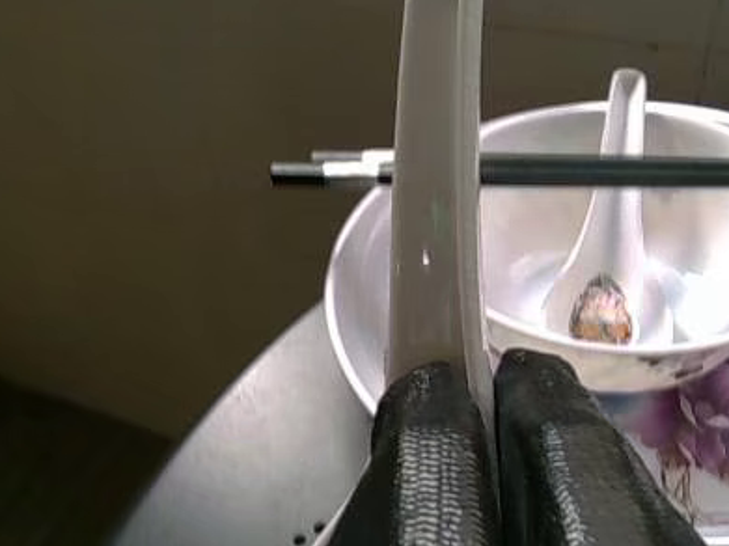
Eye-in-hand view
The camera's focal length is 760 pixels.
viewer distance to the bowl at (700, 293):
10.3 inches
the white spoon at (440, 133) z distance from camera:
4.5 inches
the spot at pixel (584, 373) observed depth:
8.8 inches
the spot at pixel (532, 442) camera distance:
2.8 inches
the spot at pixel (140, 511) depth estimate:
9.7 inches
the spot at pixel (368, 502) compared to the spot at pixel (412, 233), nearer:
The spot at pixel (368, 502)
the spot at pixel (314, 481) z distance from camera:
9.7 inches
